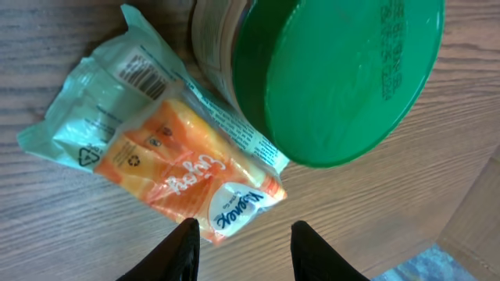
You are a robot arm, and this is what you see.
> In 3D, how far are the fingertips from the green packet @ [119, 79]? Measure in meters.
0.084 m
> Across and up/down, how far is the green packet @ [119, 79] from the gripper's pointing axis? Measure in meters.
left by 0.056 m, up by 0.049 m
